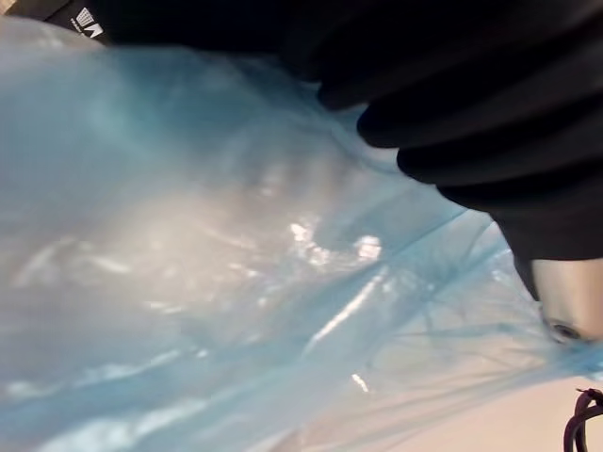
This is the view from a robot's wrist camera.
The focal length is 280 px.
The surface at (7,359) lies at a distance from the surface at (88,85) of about 14.6 centimetres.
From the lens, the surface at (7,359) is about 12.6 centimetres away.
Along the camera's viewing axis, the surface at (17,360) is 13.9 centimetres out.
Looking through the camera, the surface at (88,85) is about 16.1 centimetres away.
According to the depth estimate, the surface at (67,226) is 17.5 centimetres from the camera.
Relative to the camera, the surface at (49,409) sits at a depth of 16.0 centimetres.
